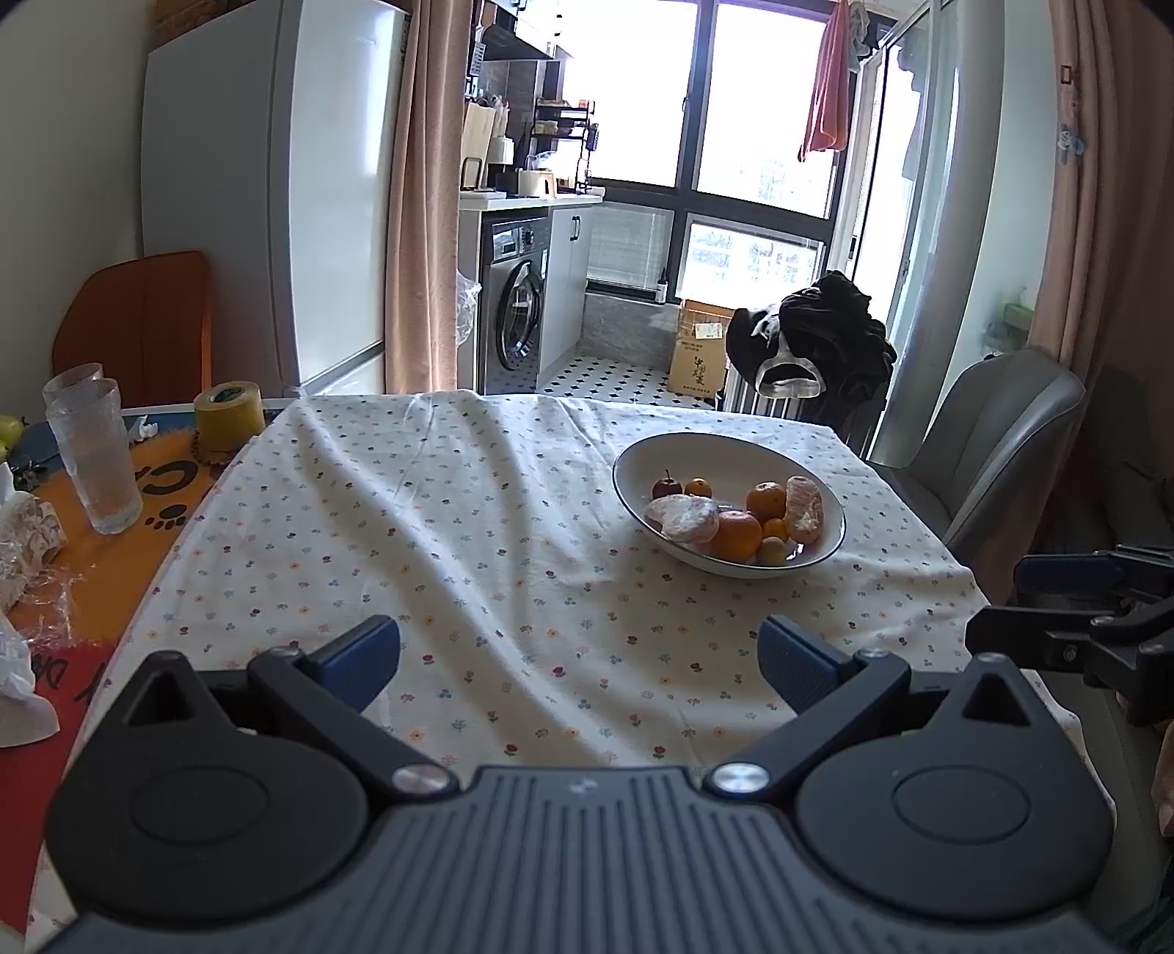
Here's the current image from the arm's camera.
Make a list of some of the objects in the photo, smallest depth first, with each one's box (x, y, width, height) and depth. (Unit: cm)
1. orange fruit: [709, 511, 54, 52]; 41.0 cm
2. orange fruit: [746, 481, 40, 42]; 45.6 cm
3. yellow tape roll: [194, 381, 71, 74]; 48.6 cm
4. white bowl: [613, 432, 233, 148]; 52.9 cm
5. white refrigerator: [142, 0, 267, 396]; 72.9 cm
6. brown chair: [51, 251, 160, 157]; 83.9 cm
7. gray chair: [872, 349, 213, 253]; 89.9 cm
8. black jacket: [726, 272, 170, 160]; 123.2 cm
9. pink curtain: [385, 0, 88, 393]; 134.1 cm
10. red towel: [798, 0, 52, 162]; 161.3 cm
11. washing machine: [478, 209, 73, 186]; 182.8 cm
12. cardboard box: [668, 300, 66, 99]; 261.2 cm

